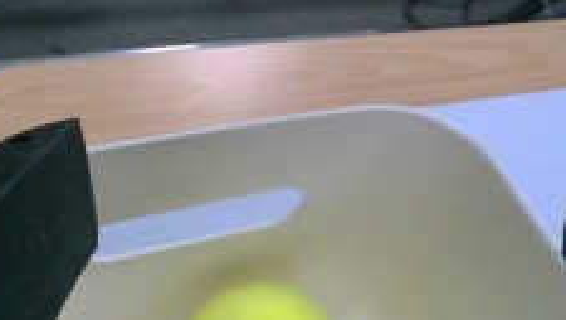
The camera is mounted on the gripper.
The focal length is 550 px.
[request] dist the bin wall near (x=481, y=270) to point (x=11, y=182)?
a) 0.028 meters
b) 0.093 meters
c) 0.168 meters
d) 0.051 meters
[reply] c) 0.168 meters
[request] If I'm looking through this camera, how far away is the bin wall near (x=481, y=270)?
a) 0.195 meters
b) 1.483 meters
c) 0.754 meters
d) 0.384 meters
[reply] a) 0.195 meters
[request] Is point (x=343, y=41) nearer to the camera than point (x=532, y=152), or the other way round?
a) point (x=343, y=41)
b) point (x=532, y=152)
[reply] b) point (x=532, y=152)
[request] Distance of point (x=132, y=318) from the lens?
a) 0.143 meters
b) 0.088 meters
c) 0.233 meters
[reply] c) 0.233 meters
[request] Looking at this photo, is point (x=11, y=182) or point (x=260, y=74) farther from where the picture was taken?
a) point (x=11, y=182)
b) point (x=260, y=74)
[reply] b) point (x=260, y=74)
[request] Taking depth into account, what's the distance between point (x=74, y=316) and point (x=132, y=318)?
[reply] 0.024 meters
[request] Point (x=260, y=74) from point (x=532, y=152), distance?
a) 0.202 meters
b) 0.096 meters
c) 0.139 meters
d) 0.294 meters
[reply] a) 0.202 meters
